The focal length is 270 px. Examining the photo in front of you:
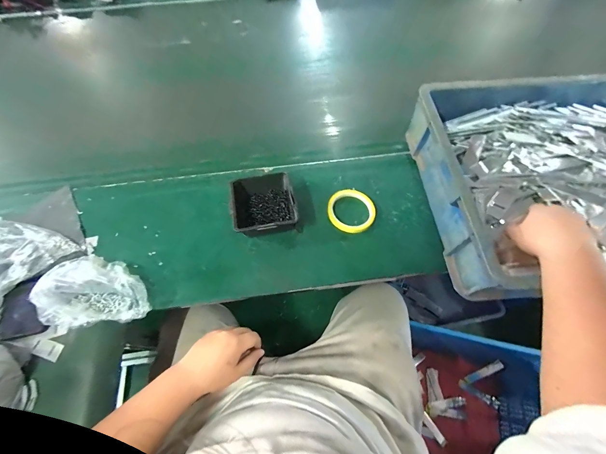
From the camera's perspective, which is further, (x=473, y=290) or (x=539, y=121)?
(x=539, y=121)

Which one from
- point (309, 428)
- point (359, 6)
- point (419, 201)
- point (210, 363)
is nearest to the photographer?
point (309, 428)

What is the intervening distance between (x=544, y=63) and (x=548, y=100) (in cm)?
116.9

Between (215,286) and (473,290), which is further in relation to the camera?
(215,286)

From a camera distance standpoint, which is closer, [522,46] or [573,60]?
[522,46]

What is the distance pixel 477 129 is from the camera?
571mm

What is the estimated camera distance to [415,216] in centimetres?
57.2

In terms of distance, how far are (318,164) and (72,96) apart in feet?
4.280

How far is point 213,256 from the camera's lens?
0.528 meters

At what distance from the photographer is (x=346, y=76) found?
4.298ft

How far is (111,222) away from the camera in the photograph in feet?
1.870

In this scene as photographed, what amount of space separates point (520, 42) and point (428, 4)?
41.2 cm

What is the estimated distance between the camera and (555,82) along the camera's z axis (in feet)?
1.799

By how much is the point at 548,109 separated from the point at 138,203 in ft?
2.936

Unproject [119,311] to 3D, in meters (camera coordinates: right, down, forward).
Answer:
(-0.321, 0.147, 0.481)

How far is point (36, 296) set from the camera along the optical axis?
44.6cm

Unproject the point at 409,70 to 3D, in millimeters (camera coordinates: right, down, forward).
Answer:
(496, -726, 1274)

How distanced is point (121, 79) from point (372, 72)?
120.4 centimetres

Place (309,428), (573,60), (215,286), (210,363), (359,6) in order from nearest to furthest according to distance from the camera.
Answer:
(309,428) < (210,363) < (215,286) < (359,6) < (573,60)

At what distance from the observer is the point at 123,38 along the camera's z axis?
1167 millimetres

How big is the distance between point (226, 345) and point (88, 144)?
1551 millimetres

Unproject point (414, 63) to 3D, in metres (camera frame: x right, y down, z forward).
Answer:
(0.509, -0.747, 1.252)

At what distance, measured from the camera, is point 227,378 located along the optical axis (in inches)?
17.08
